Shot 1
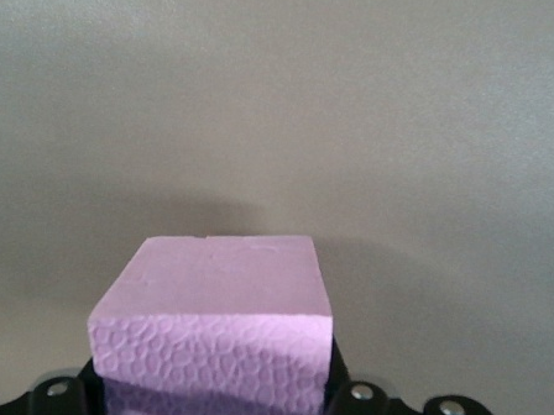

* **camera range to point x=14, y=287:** 24.0 cm
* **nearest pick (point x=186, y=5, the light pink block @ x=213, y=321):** the light pink block @ x=213, y=321
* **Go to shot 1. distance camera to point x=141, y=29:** 20.7 cm
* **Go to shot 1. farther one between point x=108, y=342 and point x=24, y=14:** point x=24, y=14
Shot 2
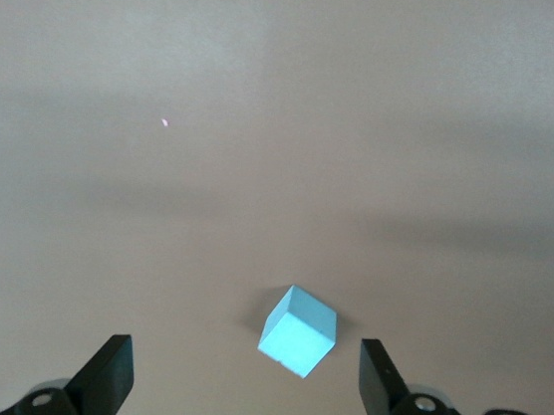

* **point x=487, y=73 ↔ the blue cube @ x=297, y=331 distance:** 31.1 cm
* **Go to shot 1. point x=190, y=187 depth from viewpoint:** 22.4 cm
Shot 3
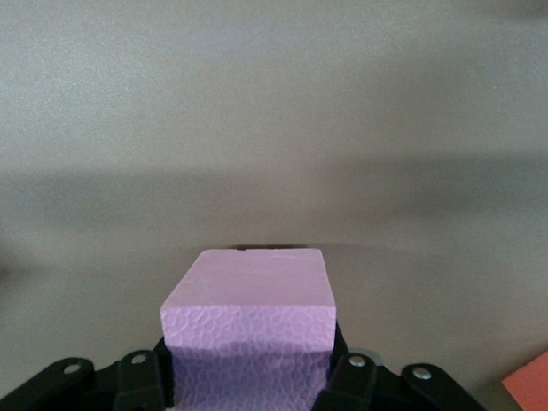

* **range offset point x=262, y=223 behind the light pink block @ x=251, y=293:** 6.3 cm
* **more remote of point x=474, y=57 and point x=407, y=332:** point x=407, y=332
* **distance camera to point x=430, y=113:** 16.9 cm
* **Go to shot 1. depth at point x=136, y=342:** 11.6 cm
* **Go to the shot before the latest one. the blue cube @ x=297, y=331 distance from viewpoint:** 40.5 cm
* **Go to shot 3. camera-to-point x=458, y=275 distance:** 19.0 cm
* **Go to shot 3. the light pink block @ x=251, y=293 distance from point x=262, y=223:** 6.7 cm
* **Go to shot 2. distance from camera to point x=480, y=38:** 34.9 cm
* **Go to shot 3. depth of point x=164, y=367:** 11.9 cm
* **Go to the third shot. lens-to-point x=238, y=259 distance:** 15.5 cm
